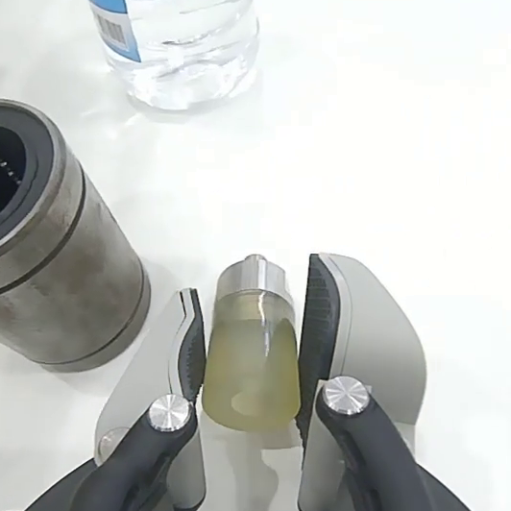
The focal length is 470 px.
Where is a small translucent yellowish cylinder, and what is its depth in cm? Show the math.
Location: (250, 373)
Edge pixels: (209, 343), (297, 343)
Apparent size = 297 - 209 = 88 px
Actual size ≈ 2.1 cm
Depth = focal length · actual size / apparent size = 470 · 2.1 / 88 = 11.2 cm
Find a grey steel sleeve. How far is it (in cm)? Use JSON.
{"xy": [30, 247], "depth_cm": 10.9}
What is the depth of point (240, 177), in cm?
19.1
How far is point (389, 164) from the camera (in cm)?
18.6
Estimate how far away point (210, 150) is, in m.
0.20
